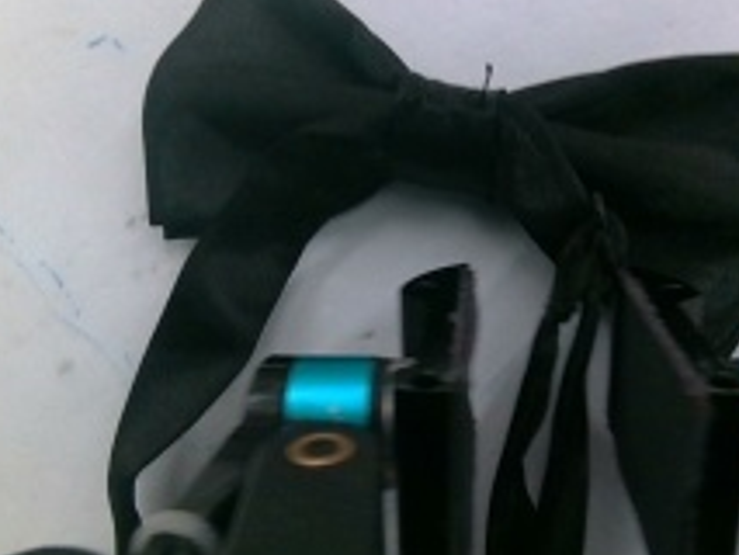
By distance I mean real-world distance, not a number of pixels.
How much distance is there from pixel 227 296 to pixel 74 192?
38 mm

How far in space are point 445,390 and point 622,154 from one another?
5.0 cm

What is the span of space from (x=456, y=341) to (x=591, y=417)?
0.082ft

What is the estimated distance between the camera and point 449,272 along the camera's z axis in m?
0.107

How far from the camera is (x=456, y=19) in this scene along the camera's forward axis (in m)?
0.131

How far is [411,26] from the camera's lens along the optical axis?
0.132 metres

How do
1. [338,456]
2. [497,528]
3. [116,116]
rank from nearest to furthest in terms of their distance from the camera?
1. [338,456]
2. [497,528]
3. [116,116]

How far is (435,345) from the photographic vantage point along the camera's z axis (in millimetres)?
81

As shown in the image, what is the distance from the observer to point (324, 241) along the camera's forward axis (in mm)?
125

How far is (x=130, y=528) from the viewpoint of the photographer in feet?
0.370

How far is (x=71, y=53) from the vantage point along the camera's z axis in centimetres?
14.4

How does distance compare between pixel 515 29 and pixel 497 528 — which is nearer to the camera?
pixel 497 528

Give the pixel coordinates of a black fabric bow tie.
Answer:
(463, 123)

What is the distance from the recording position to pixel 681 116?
0.108 meters

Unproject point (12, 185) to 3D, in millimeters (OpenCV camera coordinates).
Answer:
(-61, -16, 139)

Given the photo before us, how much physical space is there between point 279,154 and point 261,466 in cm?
5.9

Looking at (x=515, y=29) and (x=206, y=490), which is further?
(x=515, y=29)

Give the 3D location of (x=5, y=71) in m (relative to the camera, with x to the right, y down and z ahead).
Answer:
(-0.065, -0.037, 0.145)
